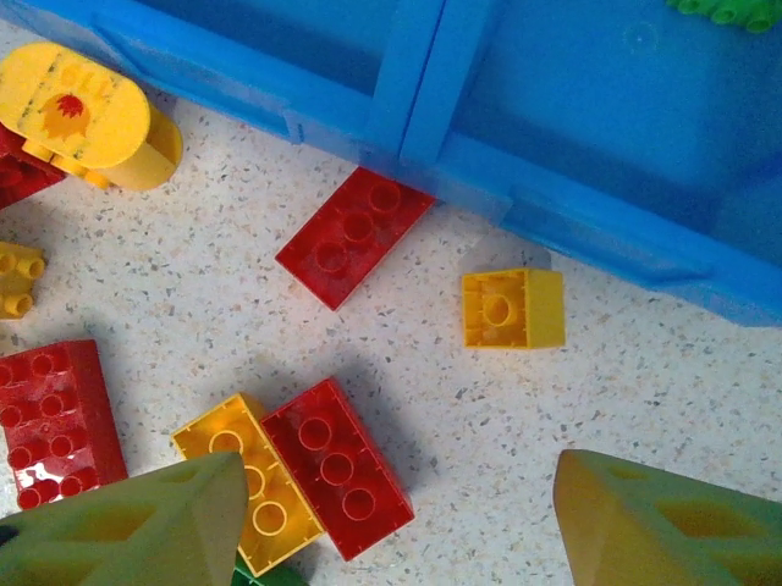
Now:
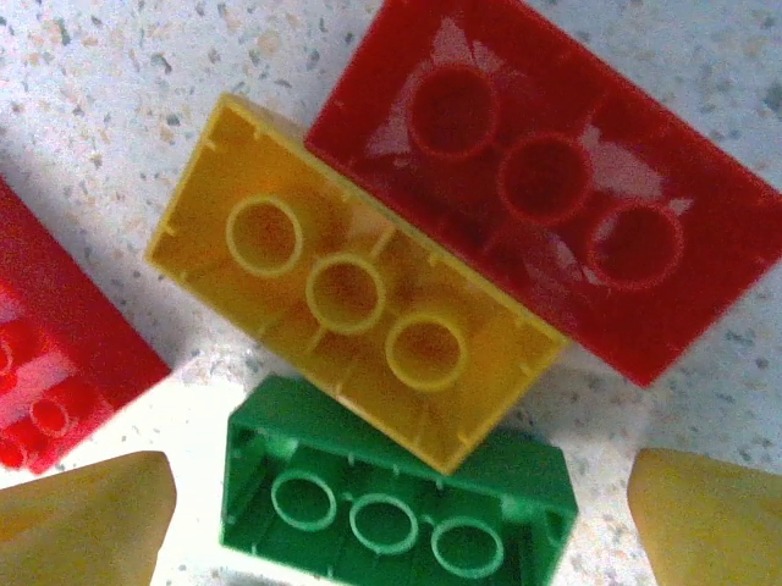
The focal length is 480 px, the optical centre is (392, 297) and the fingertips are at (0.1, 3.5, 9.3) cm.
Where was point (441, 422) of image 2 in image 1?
[263, 552]
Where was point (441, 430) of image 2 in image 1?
[261, 556]
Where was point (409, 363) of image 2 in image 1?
[261, 521]
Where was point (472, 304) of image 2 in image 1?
[296, 504]
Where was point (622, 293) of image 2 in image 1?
[353, 519]
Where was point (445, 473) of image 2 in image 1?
[256, 576]
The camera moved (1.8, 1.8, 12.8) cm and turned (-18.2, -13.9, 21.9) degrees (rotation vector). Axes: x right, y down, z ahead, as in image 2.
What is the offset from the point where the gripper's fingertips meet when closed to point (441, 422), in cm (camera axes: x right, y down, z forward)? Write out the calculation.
Match in image 1: (263, 552)
Lens distortion: small, but there's too little parallax to triangulate reliably
Depth by eye: about 8.5 cm
Right of the camera = (x - centre x) * depth / focal length = (441 - 392) * 8.5 / 480 = 0.9 cm
Down from the camera = (y - centre y) * depth / focal length = (422 - 297) * 8.5 / 480 = 2.2 cm
From the fingertips = (right, down, depth) - fingertips = (0.9, 2.2, 8.5) - (0.1, 3.5, 9.3) = (0.8, -1.3, -0.8) cm
Is that point where the fingertips would close? maybe
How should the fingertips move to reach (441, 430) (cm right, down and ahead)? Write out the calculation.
Match in image 1: (261, 556)
Lens distortion: too large to triangulate
Depth by eye: about 8.5 cm
Right of the camera = (x - centre x) * depth / focal length = (441 - 392) * 8.5 / 480 = 0.9 cm
Down from the camera = (y - centre y) * depth / focal length = (430 - 297) * 8.5 / 480 = 2.4 cm
From the fingertips = (right, down, depth) - fingertips = (0.9, 2.4, 8.5) - (0.1, 3.5, 9.3) = (0.8, -1.1, -0.8) cm
Is that point where the fingertips would close? maybe
